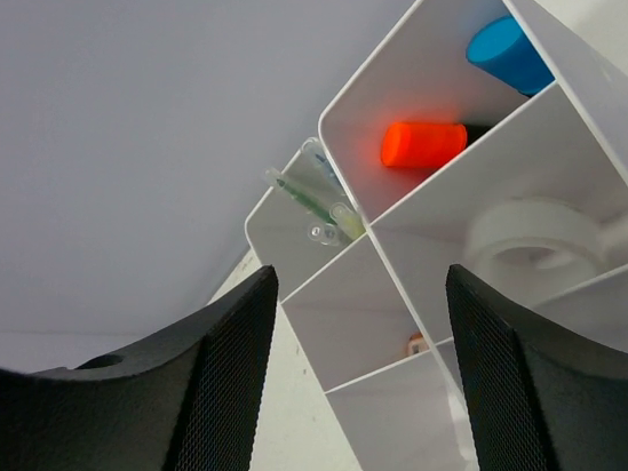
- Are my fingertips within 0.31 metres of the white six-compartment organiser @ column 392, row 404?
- Yes.
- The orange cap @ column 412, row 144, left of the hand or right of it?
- Right.
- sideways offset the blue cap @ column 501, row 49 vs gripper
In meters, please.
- Right by 0.048 metres.
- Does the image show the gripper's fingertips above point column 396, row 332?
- Yes.
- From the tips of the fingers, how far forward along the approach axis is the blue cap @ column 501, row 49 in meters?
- Roughly 0.063 metres.
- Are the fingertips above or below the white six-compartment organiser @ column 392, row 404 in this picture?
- Above.
